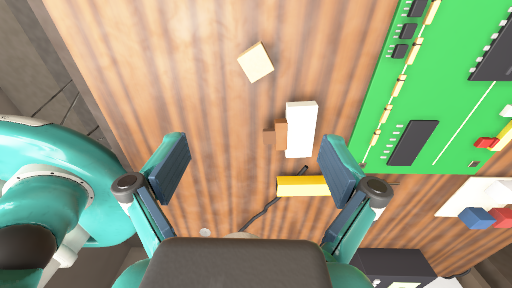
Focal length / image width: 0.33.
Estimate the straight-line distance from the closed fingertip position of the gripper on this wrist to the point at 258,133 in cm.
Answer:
30.7

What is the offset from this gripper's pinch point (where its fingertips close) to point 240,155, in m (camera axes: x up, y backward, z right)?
(-0.029, -0.347, -0.039)

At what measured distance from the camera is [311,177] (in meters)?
0.50

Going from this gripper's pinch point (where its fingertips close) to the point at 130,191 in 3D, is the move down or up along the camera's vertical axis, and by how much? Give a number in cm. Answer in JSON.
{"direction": "down", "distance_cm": 2.1}

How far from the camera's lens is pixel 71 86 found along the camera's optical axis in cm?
119.1

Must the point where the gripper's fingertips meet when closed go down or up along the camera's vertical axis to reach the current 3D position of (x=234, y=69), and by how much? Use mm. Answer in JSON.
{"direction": "up", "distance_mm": 146}

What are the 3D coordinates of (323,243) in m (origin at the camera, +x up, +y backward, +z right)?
(-0.042, -0.077, 0.028)

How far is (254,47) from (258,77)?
1.90 inches

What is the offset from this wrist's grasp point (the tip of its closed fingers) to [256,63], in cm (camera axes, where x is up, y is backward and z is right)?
(13.9, -17.9, 0.2)

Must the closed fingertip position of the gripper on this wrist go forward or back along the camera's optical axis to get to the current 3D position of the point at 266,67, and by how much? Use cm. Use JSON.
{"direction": "forward", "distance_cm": 18.2}

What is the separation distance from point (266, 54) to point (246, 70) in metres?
0.04

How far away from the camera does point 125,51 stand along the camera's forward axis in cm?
34.3

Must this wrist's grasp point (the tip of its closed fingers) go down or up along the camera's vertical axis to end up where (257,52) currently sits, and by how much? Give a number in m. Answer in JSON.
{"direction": "up", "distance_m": 0.153}

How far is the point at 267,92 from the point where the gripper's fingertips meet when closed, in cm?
27.1

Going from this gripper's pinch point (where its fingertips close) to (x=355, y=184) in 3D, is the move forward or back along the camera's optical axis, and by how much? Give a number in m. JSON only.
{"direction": "back", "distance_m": 0.037}

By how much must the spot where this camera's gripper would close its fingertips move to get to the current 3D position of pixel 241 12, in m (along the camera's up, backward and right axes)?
(0.219, -0.169, -0.022)

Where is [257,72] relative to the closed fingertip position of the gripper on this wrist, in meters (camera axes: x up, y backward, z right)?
(0.127, -0.187, 0.004)

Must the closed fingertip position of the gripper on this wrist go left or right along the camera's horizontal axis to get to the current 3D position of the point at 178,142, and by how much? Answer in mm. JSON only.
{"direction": "left", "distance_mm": 49}

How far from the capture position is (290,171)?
514 millimetres

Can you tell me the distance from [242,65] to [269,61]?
0.05 metres
